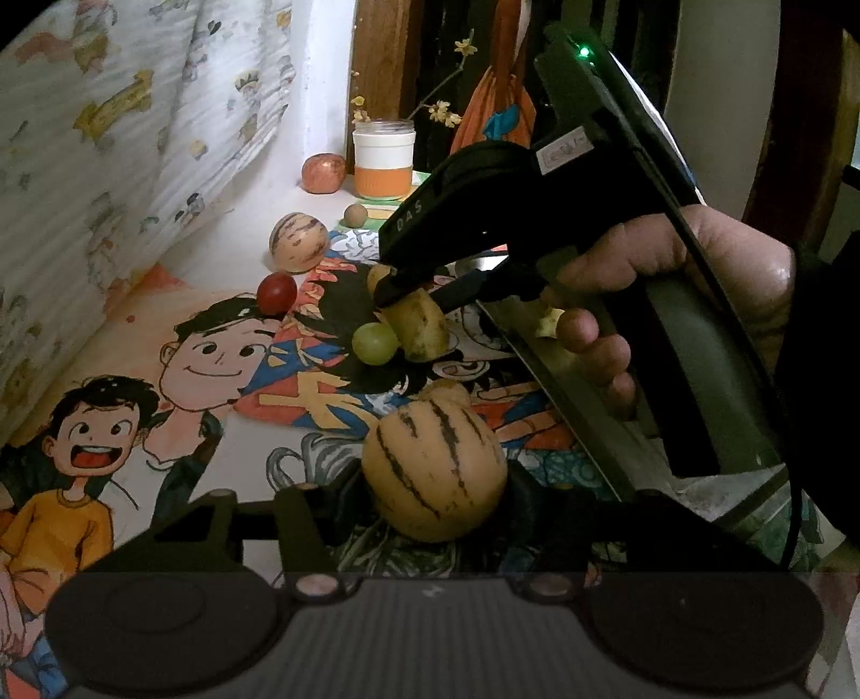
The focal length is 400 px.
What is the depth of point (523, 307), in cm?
30.2
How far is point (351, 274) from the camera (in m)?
0.32
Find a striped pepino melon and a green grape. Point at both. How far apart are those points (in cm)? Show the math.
Striped pepino melon: at (434, 466), depth ≈ 11.7 cm
Green grape: at (374, 343), depth ≈ 22.3 cm
Offset across the image ≈ 5.6 cm
Depth offset = 22.3 - 11.7 = 10.6 cm
Total distance = √(offset across the image² + depth offset²) = √(5.6² + 10.6²) = 12.0 cm
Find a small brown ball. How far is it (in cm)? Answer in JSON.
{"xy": [356, 214], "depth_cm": 40.2}
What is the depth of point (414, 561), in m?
0.14
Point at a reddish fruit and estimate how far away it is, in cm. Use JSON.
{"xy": [276, 292], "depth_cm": 25.5}
